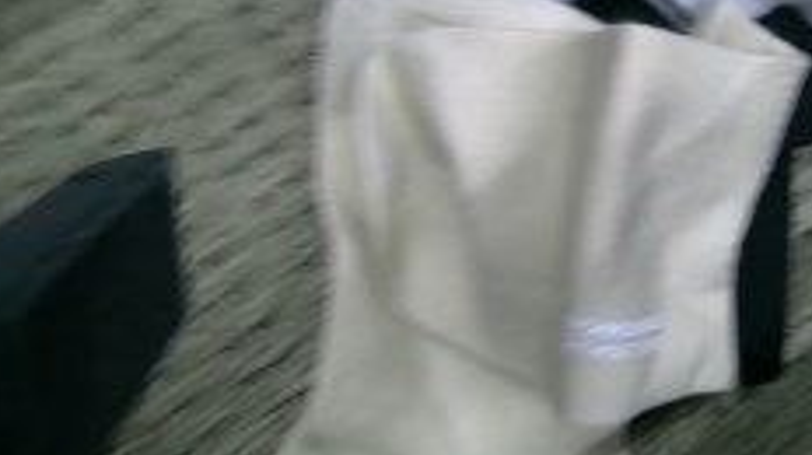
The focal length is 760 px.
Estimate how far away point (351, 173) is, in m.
0.19
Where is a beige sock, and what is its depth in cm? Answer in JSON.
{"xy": [547, 141], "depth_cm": 17.2}
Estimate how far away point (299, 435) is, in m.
0.18
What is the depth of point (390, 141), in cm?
18.7
